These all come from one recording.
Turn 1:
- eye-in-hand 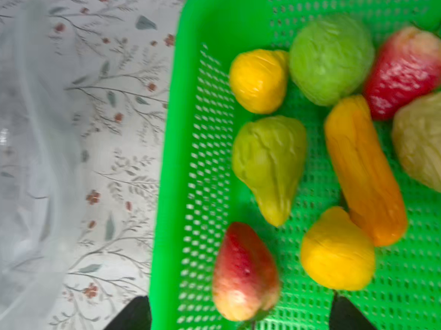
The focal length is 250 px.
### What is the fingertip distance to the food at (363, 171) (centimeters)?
15.3cm

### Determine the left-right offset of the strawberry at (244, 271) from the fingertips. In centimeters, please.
0.4cm to the right

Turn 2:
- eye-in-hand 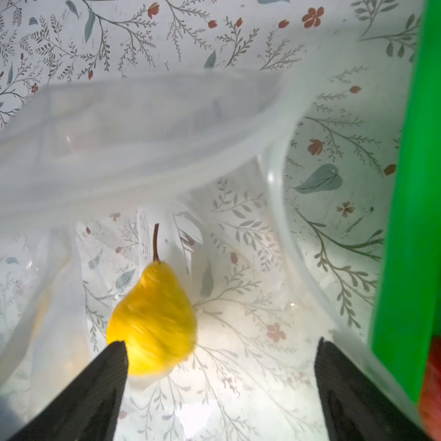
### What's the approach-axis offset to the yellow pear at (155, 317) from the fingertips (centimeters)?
4.3cm

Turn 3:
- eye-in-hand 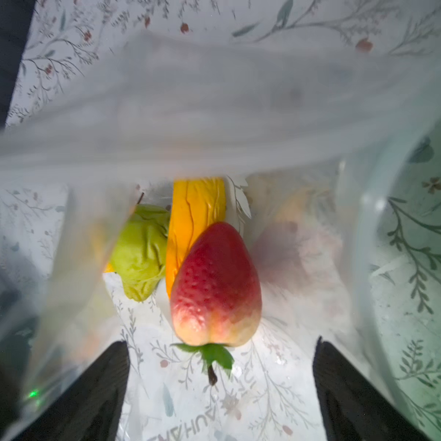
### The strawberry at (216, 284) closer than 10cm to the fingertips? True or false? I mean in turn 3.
true

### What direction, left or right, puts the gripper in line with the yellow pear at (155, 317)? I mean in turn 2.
left

